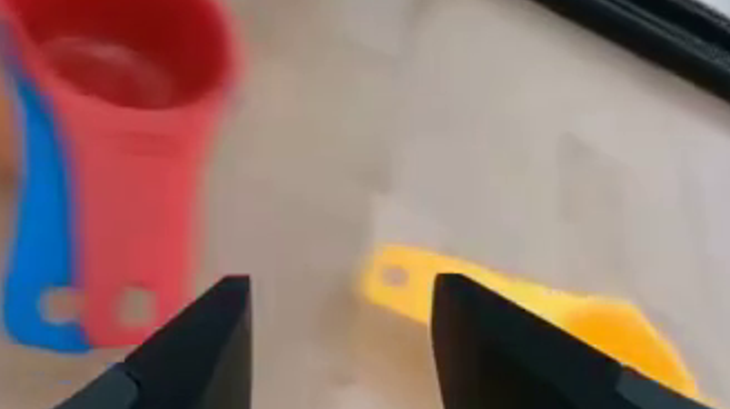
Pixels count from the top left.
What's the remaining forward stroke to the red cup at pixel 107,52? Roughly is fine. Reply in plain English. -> Close to 0.17 metres.
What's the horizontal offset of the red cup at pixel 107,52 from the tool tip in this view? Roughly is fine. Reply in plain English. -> Approximately 0.07 metres left.
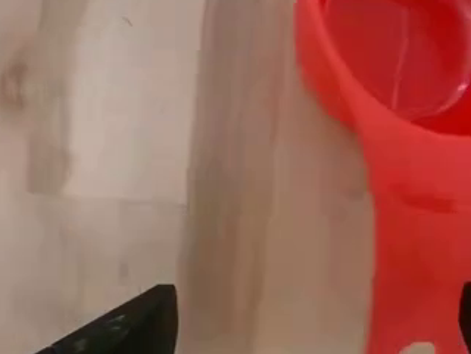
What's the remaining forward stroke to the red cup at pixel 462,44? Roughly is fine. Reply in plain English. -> Close to 0.04 metres.
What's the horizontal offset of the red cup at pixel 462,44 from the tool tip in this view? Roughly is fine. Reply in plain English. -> Approximately 0.04 metres right.
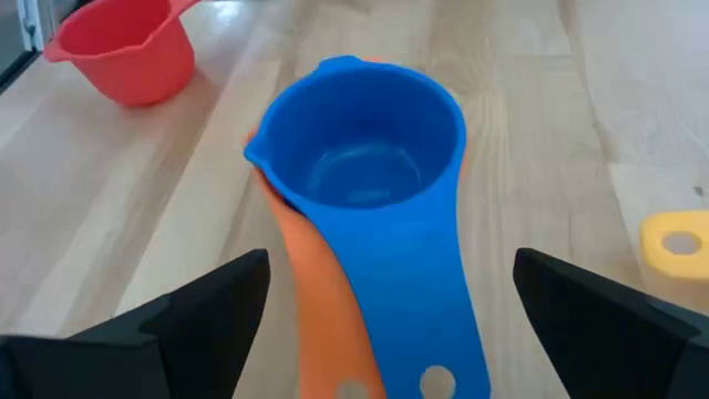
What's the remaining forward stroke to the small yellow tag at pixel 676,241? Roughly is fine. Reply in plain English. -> Close to 0.03 metres.
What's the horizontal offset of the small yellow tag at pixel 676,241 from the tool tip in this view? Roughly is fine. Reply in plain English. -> Approximately 0.11 metres right.
